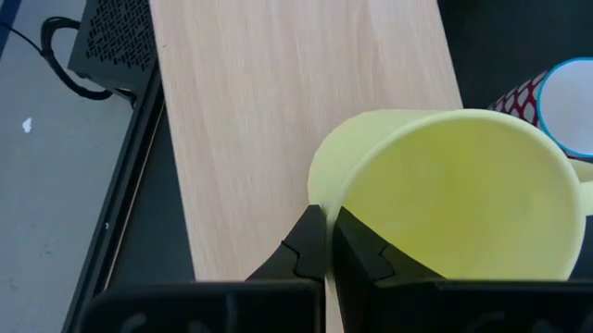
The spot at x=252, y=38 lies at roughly 19.9 cm from the camera.
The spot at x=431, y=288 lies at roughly 3.8 cm from the camera.
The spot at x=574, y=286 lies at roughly 3.5 cm from the camera.
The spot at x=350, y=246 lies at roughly 7.4 cm from the camera.
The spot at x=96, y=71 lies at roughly 63.7 cm from the camera.
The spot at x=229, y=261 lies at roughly 18.5 cm from the camera.
